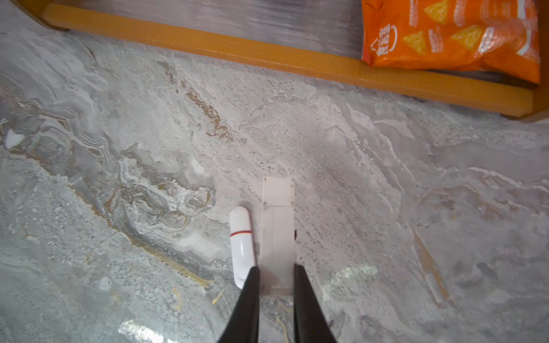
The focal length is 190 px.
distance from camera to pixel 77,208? about 176 mm
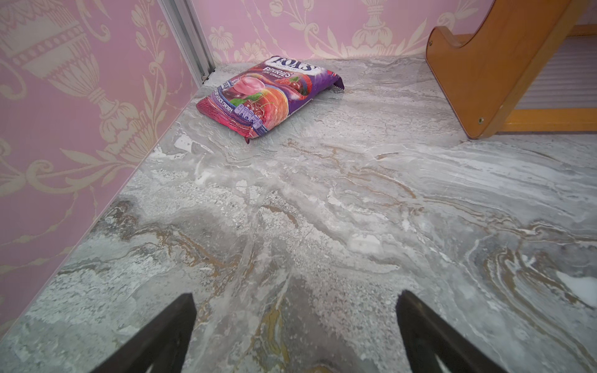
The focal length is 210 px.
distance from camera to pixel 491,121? about 181 mm
